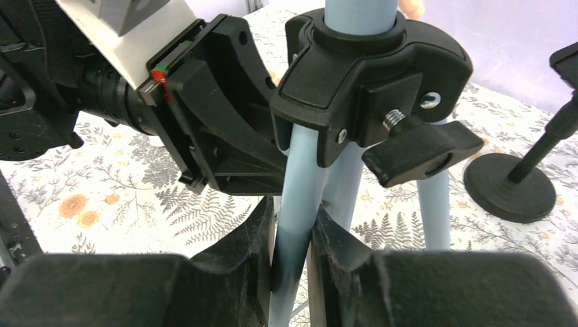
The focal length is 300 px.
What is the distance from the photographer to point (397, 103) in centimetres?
10.7

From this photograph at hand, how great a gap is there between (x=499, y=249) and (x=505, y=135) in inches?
8.32

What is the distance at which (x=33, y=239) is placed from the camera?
1.300 feet

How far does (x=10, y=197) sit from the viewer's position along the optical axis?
442 millimetres

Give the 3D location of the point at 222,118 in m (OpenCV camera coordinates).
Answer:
(-0.037, -0.026, 0.157)

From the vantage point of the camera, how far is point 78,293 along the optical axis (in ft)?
0.10

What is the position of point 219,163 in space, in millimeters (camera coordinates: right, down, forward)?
(-47, -2, 192)

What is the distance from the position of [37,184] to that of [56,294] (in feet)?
1.84

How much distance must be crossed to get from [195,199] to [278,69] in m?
0.34

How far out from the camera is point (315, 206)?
0.359ft

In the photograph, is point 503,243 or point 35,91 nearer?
point 35,91

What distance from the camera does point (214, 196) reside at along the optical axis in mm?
423

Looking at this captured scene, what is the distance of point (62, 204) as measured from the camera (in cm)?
42.8

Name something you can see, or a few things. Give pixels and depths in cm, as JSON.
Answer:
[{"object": "black tripod hub", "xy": [369, 68], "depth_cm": 9.9}]

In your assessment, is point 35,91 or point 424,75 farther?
point 35,91

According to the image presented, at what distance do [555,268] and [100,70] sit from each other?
48.9 cm

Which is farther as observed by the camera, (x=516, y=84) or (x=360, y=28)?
(x=516, y=84)

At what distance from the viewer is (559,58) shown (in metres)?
0.27
